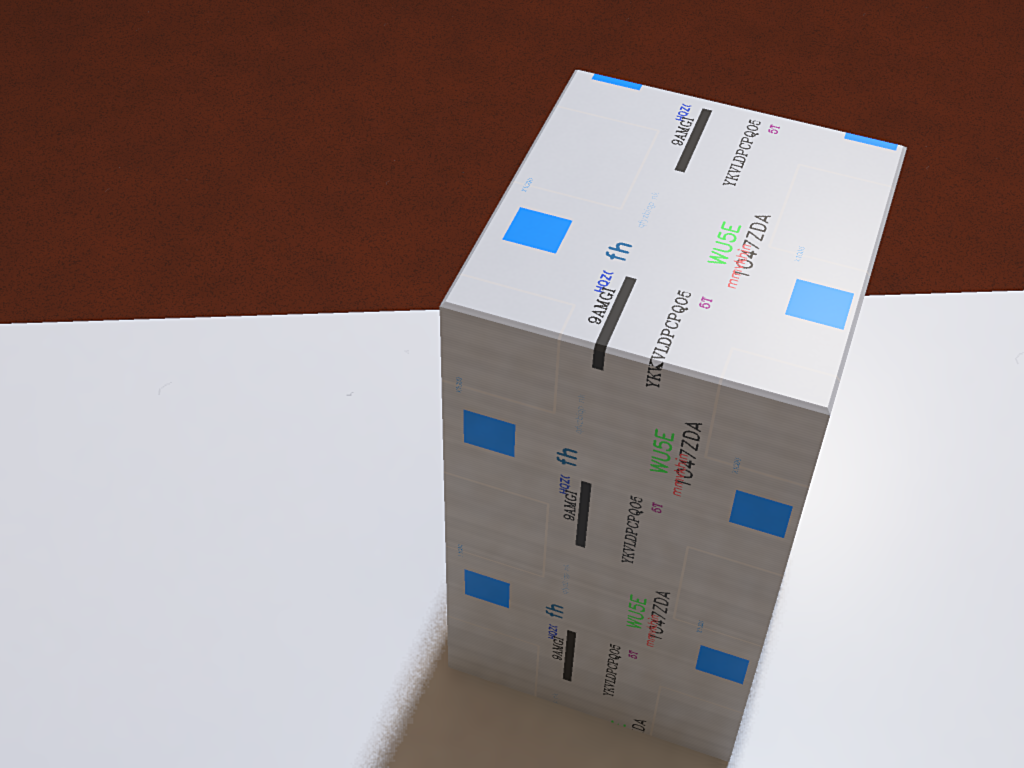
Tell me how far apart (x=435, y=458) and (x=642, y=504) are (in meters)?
0.121

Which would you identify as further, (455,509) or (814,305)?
(455,509)

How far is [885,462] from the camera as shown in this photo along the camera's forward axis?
376 millimetres

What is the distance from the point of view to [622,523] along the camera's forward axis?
0.267 metres

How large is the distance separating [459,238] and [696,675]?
1.118 metres

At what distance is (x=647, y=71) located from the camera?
1583 mm

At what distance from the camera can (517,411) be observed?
0.254 meters

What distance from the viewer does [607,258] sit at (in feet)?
0.817

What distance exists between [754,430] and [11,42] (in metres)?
1.541

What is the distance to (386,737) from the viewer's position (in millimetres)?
319

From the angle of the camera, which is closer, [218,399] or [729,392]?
[729,392]

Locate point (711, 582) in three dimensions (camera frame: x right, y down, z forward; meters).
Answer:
(0.038, 0.038, 0.270)

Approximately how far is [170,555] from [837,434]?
7.05 inches

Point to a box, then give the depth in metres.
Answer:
(647, 398), 0.239 metres

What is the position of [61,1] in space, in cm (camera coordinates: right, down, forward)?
(-53.0, -45.0, 165.1)

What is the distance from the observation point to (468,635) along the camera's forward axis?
0.317m

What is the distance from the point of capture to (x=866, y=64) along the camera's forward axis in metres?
1.601

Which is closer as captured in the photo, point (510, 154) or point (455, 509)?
point (455, 509)
